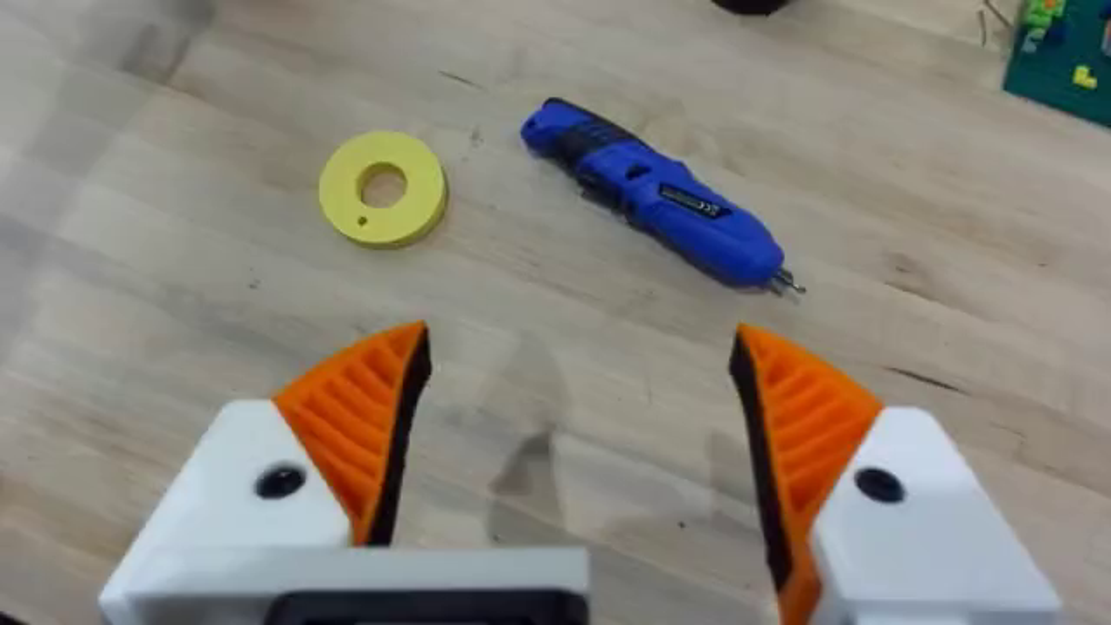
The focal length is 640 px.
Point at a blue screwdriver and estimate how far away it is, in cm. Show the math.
Pixel: (643, 183)
Endpoints: (532, 115), (795, 280)
Apparent span = sqrt((795 - 532)**2 + (280 - 115)**2) = 310 px
True span ~ 21.9 cm
Depth = focal length * true span / apparent span = 640 * 21.9 / 310 = 45.2 cm
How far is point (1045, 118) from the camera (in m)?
0.486
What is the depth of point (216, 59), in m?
0.499
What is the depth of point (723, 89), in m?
0.494
